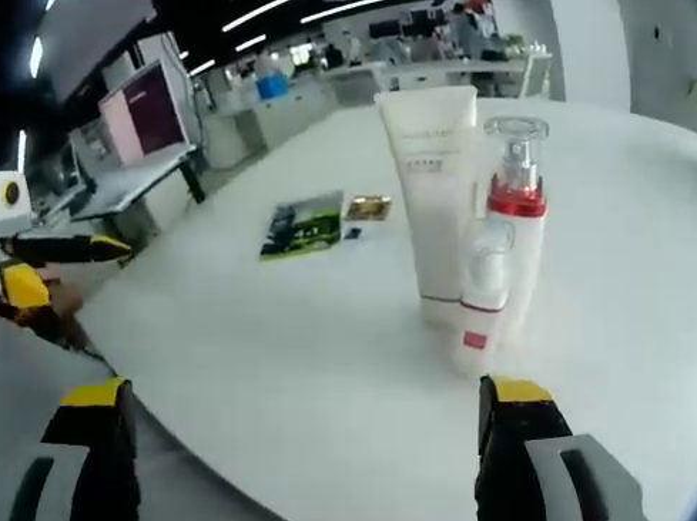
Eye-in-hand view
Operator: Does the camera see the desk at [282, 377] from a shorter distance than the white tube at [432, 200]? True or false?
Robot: False
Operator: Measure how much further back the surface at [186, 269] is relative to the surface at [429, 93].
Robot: Roughly 279 mm
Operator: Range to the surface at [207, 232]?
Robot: Roughly 514 mm
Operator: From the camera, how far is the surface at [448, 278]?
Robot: Roughly 214 mm
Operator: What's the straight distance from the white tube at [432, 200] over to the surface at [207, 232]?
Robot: Roughly 455 mm
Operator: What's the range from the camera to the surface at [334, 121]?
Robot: Roughly 1000 mm
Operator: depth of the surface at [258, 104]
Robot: Roughly 2670 mm
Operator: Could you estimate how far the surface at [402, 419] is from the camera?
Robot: Roughly 194 mm
